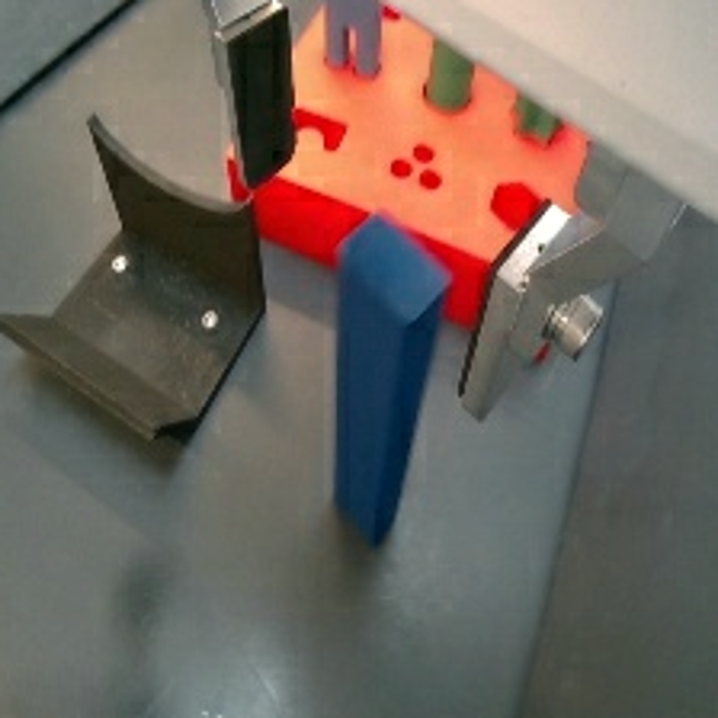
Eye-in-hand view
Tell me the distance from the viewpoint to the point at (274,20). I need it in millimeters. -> about 139 mm
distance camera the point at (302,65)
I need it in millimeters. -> about 374 mm
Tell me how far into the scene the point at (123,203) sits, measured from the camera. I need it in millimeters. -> about 330 mm
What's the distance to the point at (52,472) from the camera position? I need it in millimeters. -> about 278 mm
